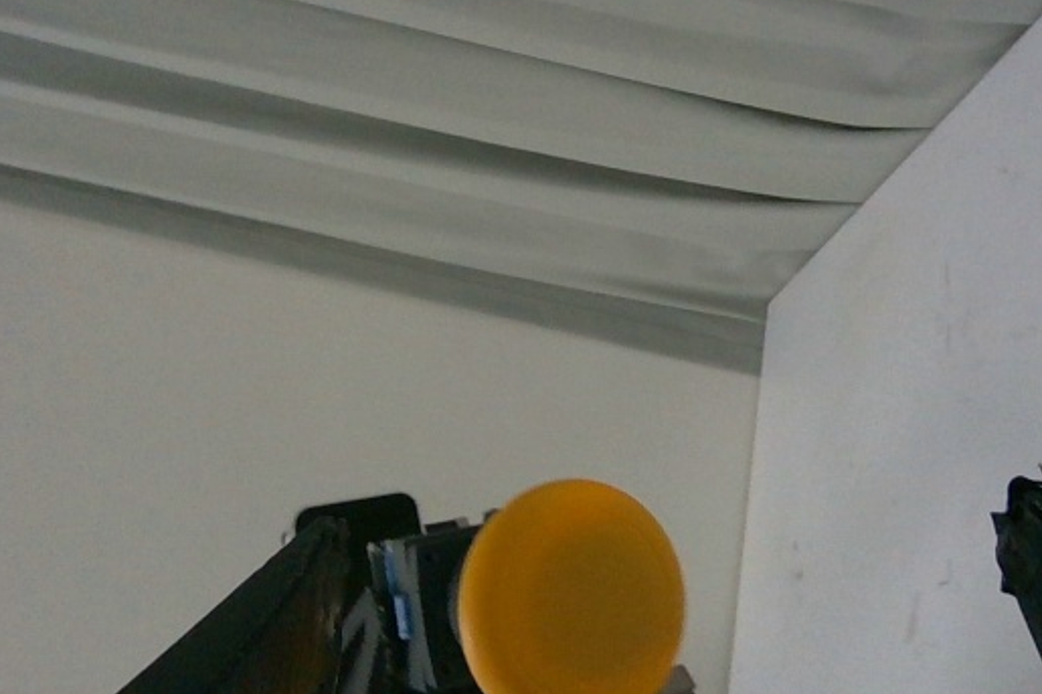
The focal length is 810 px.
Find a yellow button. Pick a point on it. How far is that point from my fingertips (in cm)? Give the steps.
Where the fingertips would meet: pixel (639, 520), depth ~ 10.0 cm
Yellow button: pixel (571, 577), depth ~ 12.0 cm
Ahead = object depth - fingertip depth = 12.0 - 10.0 = 2.0 cm
Right of the fingertips ~ -0.9 cm
Down from the fingertips ~ 1.3 cm
Straight-line distance = sqrt(ahead**2 + right**2 + down**2) = sqrt(2.0**2 + (-0.9)**2 + 1.3**2) = 2.5 cm
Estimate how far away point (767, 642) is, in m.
0.78
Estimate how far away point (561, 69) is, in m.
0.60
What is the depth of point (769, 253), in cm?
86.8
